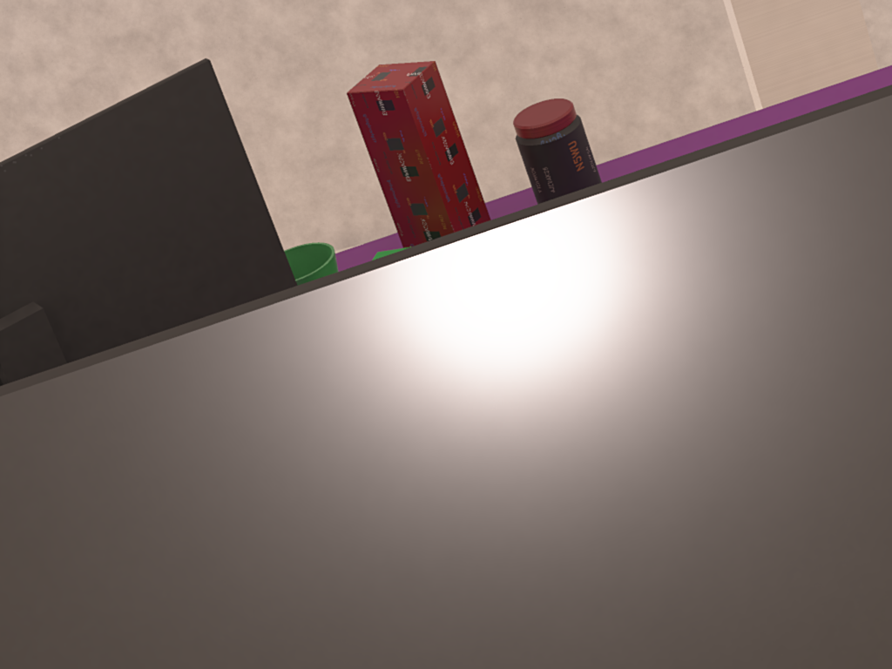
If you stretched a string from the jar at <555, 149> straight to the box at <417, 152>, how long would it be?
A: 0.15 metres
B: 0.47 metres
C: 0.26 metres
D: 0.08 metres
A: 0.15 metres
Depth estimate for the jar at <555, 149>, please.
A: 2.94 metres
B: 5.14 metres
A: 2.94 metres
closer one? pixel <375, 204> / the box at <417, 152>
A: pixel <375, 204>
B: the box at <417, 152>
B: the box at <417, 152>
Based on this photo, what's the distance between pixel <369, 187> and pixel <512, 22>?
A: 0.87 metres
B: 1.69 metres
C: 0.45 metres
C: 0.45 metres
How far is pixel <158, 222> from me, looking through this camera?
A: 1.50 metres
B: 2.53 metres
B: 2.53 metres
